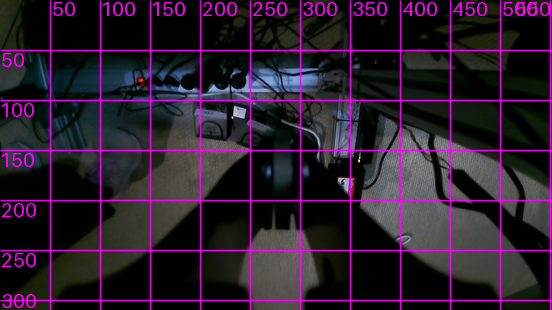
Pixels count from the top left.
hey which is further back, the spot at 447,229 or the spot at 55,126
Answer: spot at 447,229
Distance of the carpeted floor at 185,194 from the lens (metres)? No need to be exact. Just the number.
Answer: 0.80
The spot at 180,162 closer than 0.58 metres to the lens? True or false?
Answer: False
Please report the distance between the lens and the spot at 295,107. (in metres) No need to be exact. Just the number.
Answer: 0.67
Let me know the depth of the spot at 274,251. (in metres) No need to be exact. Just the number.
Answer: 0.89
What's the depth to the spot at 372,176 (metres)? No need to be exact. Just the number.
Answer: 0.77
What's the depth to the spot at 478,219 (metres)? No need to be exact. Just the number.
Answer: 0.80
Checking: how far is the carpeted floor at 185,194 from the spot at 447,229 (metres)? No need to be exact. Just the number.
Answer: 0.92
